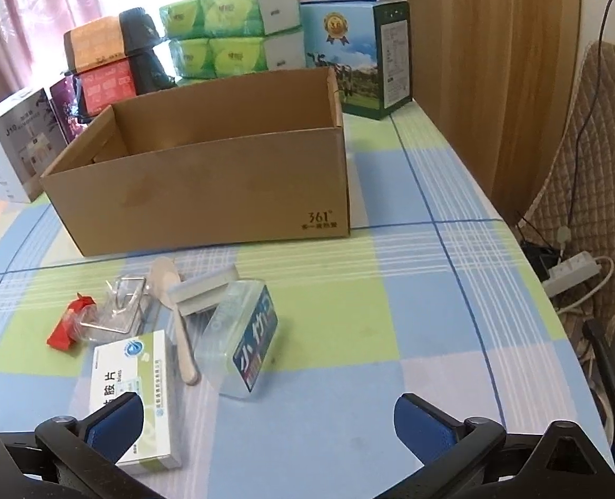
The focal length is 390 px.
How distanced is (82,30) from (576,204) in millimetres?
1053

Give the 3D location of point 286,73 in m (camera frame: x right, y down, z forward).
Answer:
(-0.024, -0.242, 0.500)

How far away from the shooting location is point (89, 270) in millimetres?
437

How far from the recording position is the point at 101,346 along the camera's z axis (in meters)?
0.312

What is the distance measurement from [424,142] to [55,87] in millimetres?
672

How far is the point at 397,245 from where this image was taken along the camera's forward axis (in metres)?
0.413

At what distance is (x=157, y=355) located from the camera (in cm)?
29.9

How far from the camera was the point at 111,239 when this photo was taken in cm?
43.2

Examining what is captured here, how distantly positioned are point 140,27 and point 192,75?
14.5 cm

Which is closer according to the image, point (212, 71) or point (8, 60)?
point (212, 71)

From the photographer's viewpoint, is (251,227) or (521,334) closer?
(521,334)

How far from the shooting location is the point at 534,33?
68.0 cm

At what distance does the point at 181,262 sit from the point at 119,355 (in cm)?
15.0

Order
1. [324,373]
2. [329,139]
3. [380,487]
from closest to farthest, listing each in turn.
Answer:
[380,487]
[324,373]
[329,139]

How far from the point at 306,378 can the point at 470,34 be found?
30.47 inches

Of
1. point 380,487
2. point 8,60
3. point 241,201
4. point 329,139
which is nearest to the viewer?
point 380,487

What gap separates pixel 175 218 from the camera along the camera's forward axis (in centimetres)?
41.0

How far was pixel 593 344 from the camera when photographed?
0.324 metres

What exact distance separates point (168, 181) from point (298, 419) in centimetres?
25.8

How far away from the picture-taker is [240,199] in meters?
0.392

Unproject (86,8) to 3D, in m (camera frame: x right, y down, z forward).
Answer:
(-0.837, -1.013, 1.179)

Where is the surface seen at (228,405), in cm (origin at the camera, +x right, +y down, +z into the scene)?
(-6.1, 12.2, 28.7)

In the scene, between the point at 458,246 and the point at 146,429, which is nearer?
the point at 146,429
